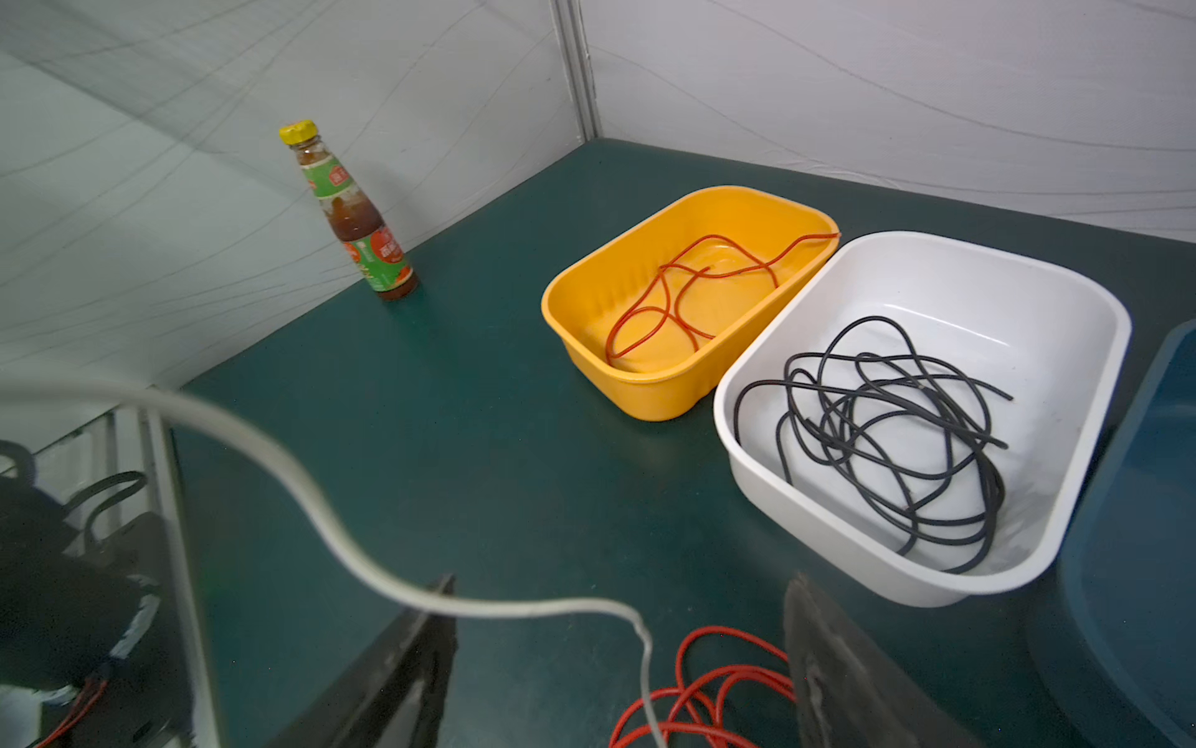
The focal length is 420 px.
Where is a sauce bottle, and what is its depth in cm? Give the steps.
Pixel: (355, 219)
Edges: (329, 222), (366, 196)
Apparent size = √((366 - 329)² + (222 - 196)²) = 45 px
Real size ≈ 4.8 cm
Distance = focal length · real size / apparent size = 420 · 4.8 / 45 = 44.8 cm
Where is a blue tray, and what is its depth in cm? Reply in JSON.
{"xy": [1086, 645], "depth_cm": 15.5}
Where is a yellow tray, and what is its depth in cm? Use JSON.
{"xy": [662, 378], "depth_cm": 27.9}
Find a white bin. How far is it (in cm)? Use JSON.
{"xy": [1015, 318], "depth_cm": 30.2}
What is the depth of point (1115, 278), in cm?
34.9
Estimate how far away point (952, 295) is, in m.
0.33
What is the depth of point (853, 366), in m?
0.33
